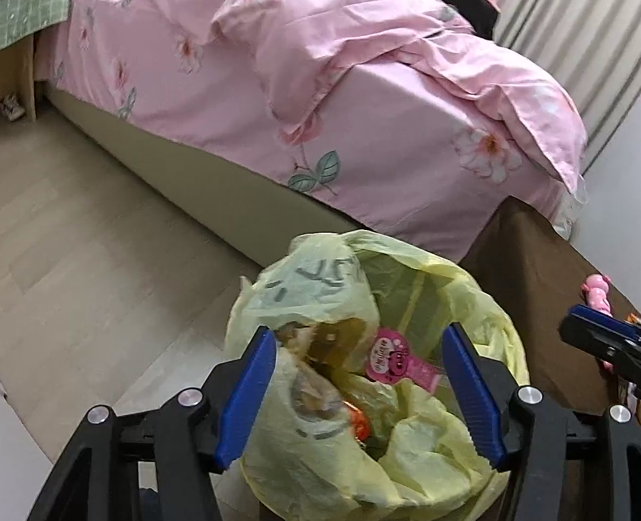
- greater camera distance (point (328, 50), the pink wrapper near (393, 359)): point (328, 50)
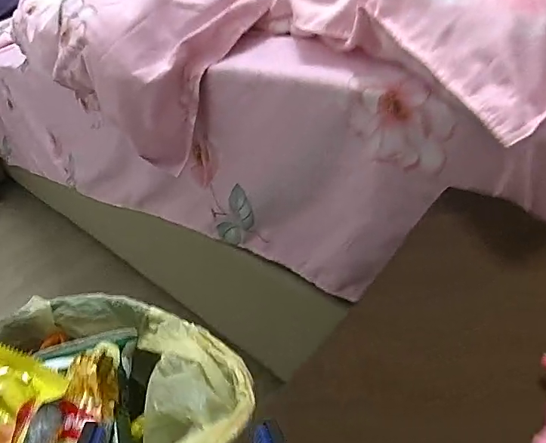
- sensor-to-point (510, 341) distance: 23cm
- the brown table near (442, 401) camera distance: 20cm
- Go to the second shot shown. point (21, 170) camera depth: 143cm
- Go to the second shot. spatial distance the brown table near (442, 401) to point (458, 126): 22cm
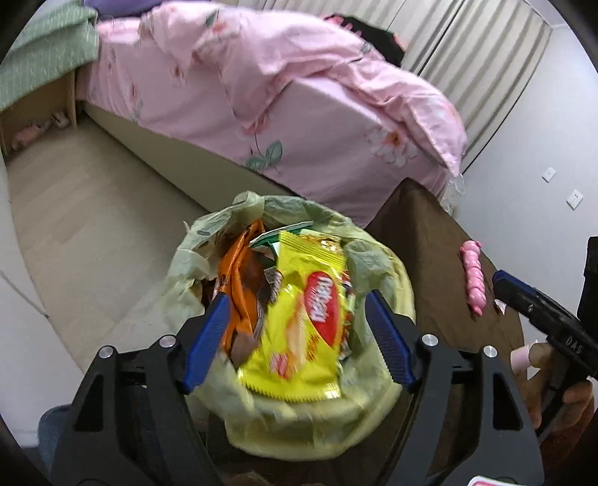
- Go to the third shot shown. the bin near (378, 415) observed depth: 14cm
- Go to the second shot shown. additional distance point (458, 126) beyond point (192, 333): 7cm
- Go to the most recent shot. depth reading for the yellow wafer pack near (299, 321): 17cm
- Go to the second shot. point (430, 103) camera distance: 36cm
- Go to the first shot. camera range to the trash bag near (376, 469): 16cm
